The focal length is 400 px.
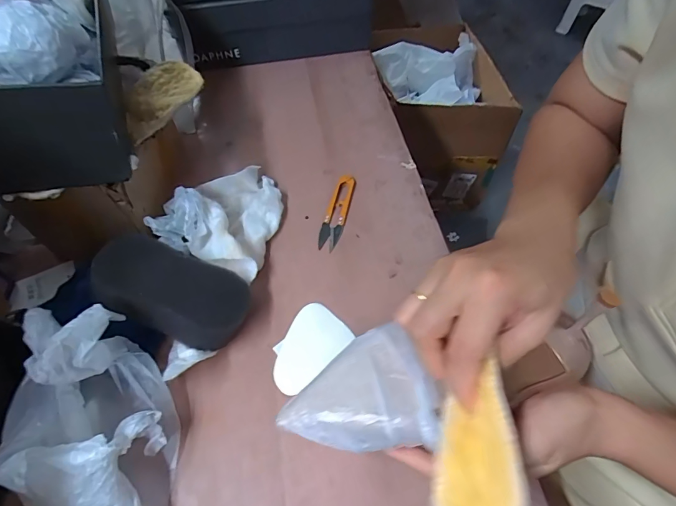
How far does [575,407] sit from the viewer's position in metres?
0.225

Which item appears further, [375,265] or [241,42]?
[241,42]

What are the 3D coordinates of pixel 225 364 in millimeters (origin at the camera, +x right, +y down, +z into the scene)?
(-100, 98, 357)

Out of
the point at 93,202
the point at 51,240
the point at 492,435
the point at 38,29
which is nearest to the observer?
the point at 492,435

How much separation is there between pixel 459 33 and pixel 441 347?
1.288m

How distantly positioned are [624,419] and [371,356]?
0.148 m

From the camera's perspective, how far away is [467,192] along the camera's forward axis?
1252 millimetres

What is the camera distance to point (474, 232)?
44.92 inches

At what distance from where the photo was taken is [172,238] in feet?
1.384

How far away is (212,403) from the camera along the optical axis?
0.339m

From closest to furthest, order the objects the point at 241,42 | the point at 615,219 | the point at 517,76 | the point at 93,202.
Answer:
the point at 615,219 → the point at 93,202 → the point at 241,42 → the point at 517,76

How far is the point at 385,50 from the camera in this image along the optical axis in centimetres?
120.8

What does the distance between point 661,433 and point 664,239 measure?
0.116m

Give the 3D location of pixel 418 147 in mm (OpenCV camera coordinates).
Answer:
(218, -285, 1087)

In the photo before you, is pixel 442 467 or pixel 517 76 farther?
pixel 517 76

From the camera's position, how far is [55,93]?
27.6 centimetres

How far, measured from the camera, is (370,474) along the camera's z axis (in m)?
0.302

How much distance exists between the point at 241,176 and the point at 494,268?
0.324 m

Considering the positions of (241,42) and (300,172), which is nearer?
(300,172)

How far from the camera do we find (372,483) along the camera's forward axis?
29.8cm

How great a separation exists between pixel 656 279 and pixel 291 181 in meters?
0.361

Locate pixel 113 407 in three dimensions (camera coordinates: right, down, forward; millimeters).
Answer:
(-184, 127, 330)

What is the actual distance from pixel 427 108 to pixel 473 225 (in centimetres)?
36.6
